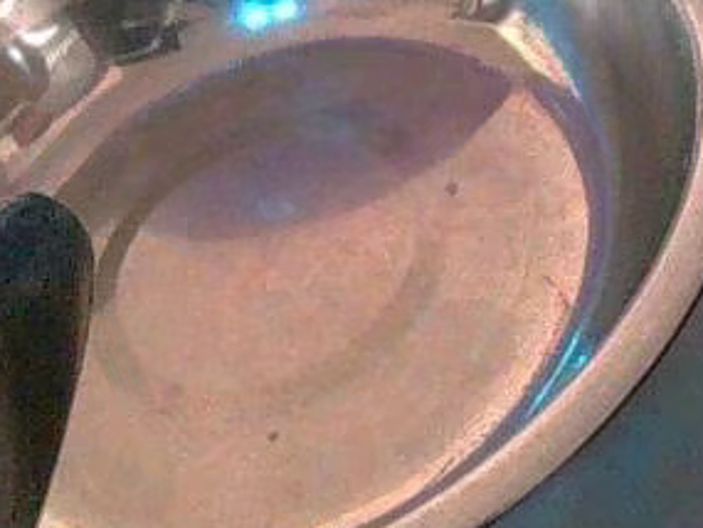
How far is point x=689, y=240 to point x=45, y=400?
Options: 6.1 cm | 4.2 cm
6.1 cm
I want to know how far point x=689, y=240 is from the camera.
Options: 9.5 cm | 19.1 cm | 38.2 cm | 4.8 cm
9.5 cm
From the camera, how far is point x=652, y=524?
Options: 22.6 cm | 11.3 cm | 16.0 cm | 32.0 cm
11.3 cm
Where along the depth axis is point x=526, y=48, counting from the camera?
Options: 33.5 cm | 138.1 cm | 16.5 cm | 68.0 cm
16.5 cm
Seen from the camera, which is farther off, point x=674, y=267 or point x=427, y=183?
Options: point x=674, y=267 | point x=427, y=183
point x=427, y=183
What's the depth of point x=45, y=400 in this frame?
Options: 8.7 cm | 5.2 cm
8.7 cm
